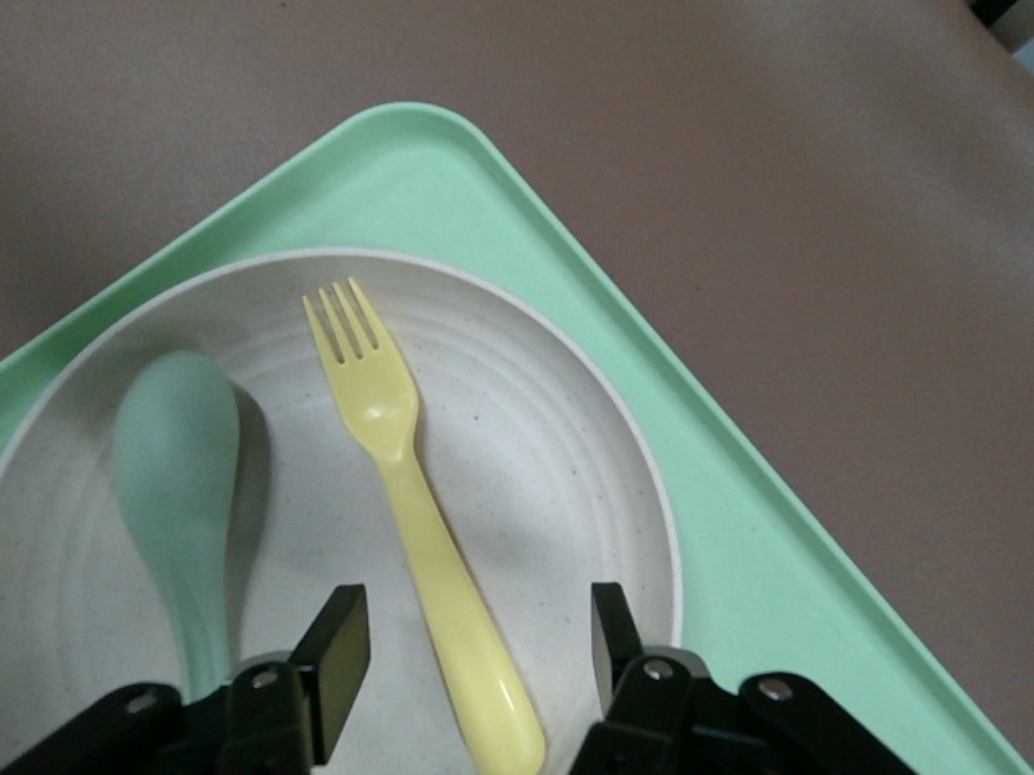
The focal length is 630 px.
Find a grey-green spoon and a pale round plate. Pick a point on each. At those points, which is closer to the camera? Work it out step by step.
Grey-green spoon: pixel (178, 423), depth ~ 17.9 cm
Pale round plate: pixel (540, 467), depth ~ 20.4 cm
Depths: 17.9 < 20.4
Closer: grey-green spoon
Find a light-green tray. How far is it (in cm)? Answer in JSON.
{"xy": [407, 178], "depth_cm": 22.3}
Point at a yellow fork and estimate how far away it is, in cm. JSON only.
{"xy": [367, 372], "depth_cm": 19.8}
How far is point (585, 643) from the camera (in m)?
0.20
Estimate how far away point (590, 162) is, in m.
0.23
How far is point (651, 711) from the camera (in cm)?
10.3
